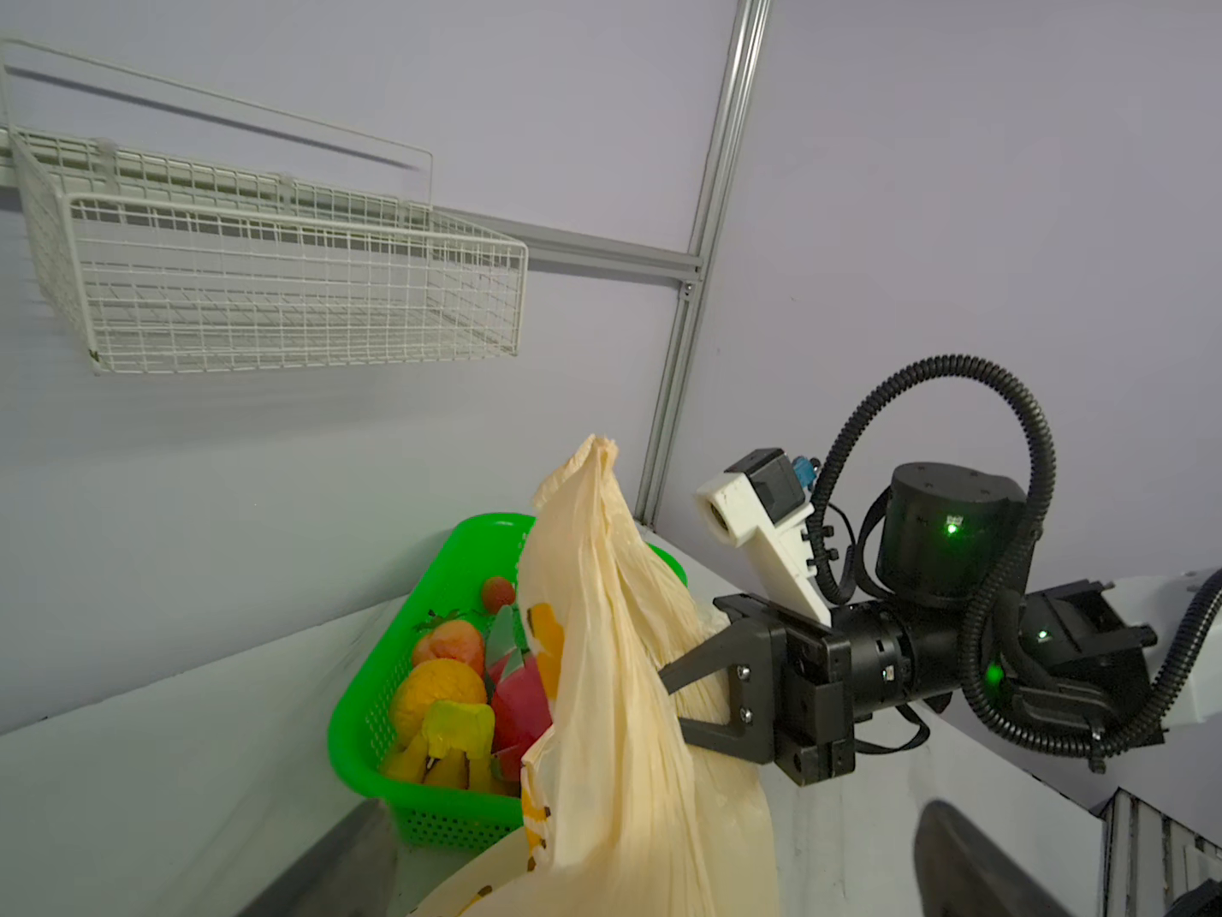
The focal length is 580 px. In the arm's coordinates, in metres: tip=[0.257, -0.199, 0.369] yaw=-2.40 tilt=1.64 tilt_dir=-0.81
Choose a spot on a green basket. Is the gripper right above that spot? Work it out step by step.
Green basket: pixel (357, 738)
Spot straight below the gripper: below the picture
Offset right in the picture ~ -0.163 m
Offset up in the picture ~ 0.252 m
Picture right, in the arm's axes = (cos(yaw), sin(yaw)) = (cos(-2.40), sin(-2.40)) = (-0.737, -0.675)
Picture up, in the arm's axes = (-sin(yaw), cos(yaw)) = (0.675, -0.737)
Move = offset right * picture right + offset up * picture up = -0.163 * (-0.737, -0.675) + 0.252 * (0.675, -0.737) = (0.290, -0.076) m
New position = tip + move = (0.257, -0.199) + (0.290, -0.076) = (0.547, -0.275) m
Distance to move = sqrt(0.290**2 + (-0.076)**2) = 0.300 m
Lined up (within 0.02 m)? 0.300 >= 0.02, so no
